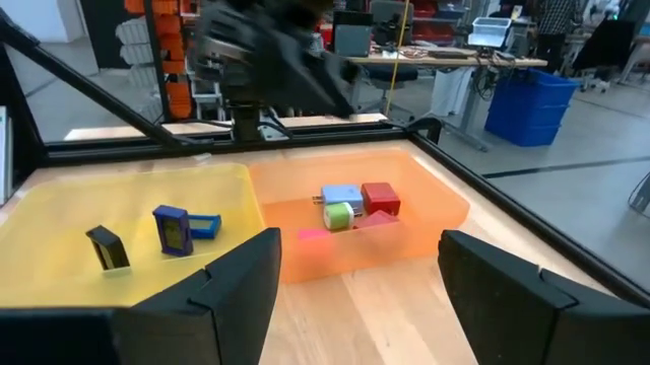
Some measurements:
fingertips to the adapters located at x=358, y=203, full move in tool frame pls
Right by 1.4 inches, down by 5.4 inches, forward by 13.5 inches
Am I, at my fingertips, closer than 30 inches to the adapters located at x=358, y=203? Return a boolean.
True
